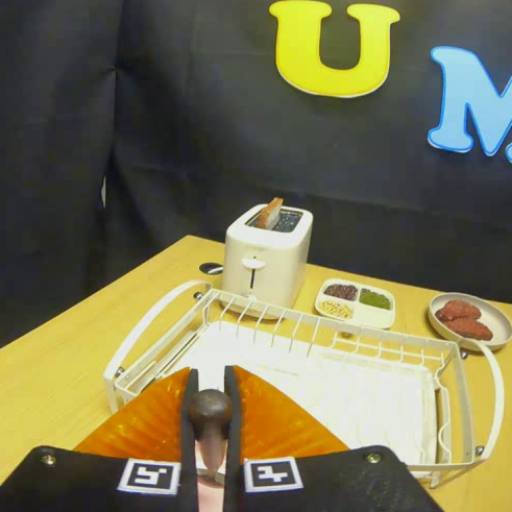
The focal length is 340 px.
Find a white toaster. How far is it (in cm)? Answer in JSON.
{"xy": [264, 251], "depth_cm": 52.3}
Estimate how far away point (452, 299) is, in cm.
62.9
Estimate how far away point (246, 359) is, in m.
0.472
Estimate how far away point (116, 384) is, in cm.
30.0
